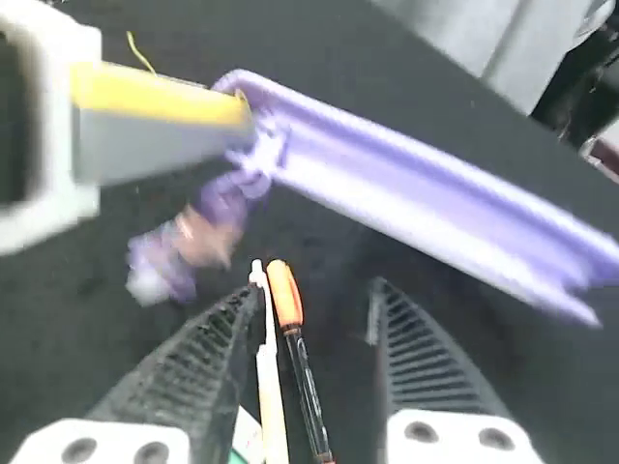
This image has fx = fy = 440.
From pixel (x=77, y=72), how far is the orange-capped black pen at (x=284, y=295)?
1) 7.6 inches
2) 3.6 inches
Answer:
1
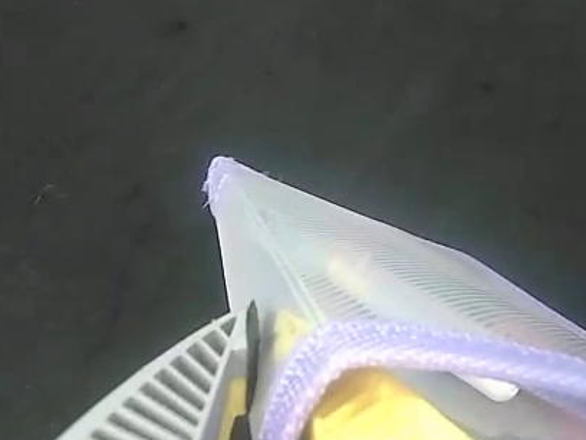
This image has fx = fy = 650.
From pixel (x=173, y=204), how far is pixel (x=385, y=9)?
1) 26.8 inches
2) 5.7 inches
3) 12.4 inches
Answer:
2
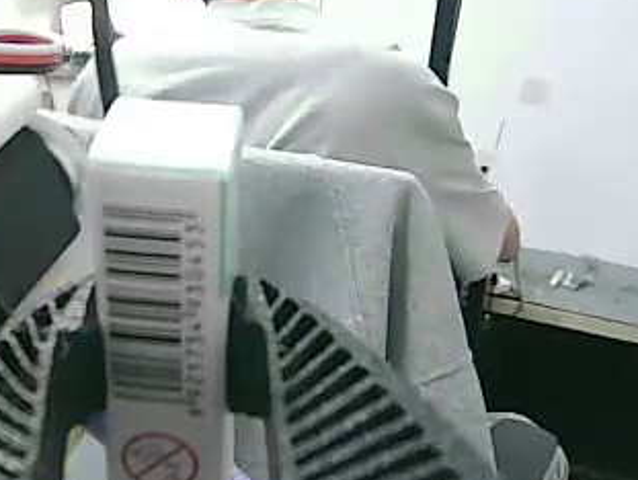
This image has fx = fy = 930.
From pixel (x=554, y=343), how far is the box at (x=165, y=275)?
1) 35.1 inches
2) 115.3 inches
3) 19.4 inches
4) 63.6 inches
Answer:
4
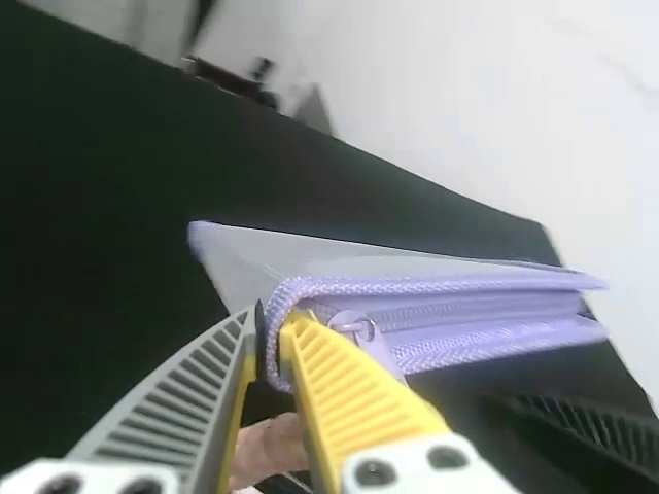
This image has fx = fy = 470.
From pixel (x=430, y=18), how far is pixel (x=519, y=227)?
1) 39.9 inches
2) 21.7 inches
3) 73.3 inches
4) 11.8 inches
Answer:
2
